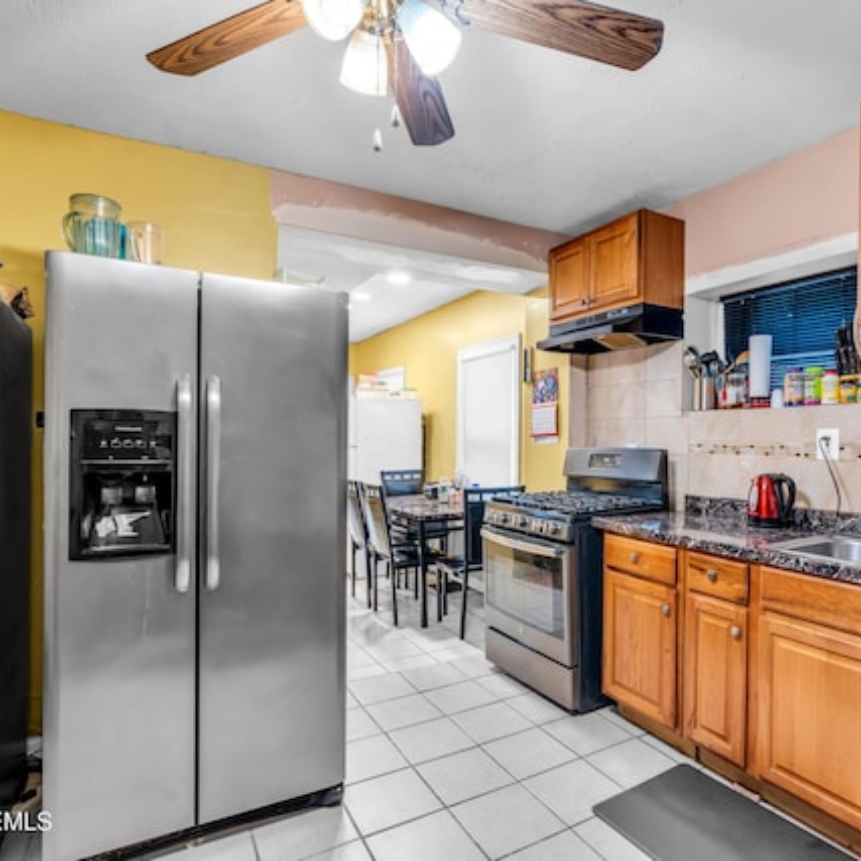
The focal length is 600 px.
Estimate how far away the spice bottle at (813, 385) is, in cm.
253.8
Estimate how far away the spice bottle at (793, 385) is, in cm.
260.4
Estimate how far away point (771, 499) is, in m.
2.467
